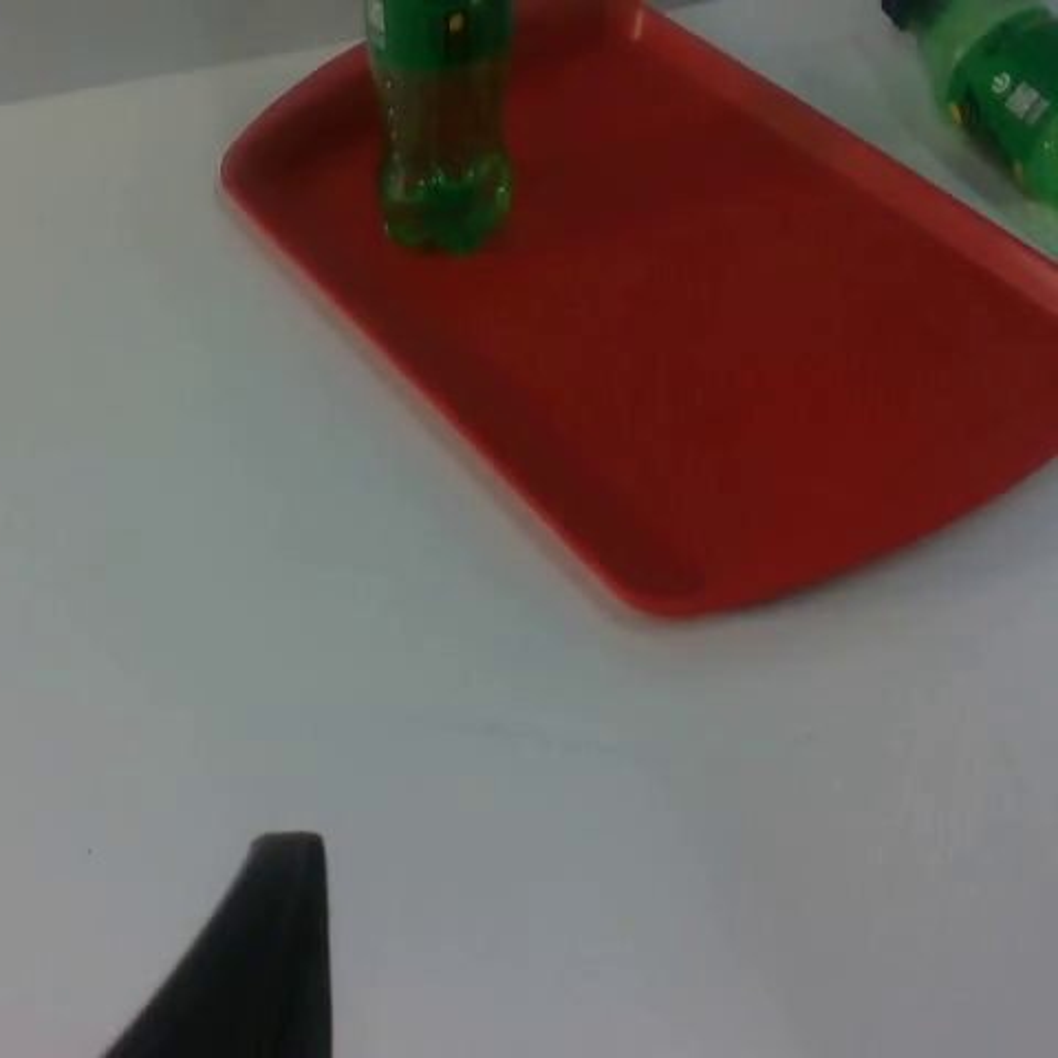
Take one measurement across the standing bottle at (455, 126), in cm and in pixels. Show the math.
Actual span ~ 5.2 cm
Endpoints: (382, 126), (503, 126)
Span in the image = 503 - 382 = 121 px
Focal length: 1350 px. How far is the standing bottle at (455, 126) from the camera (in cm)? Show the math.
Depth = focal length * actual span / span in the image = 1350 * 5.2 / 121 = 58.0 cm
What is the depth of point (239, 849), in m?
0.44
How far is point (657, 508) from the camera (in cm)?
51.4
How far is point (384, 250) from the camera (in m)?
0.62
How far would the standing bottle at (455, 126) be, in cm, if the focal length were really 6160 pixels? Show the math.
Depth = focal length * actual span / span in the image = 6160 * 5.2 / 121 = 264.7 cm
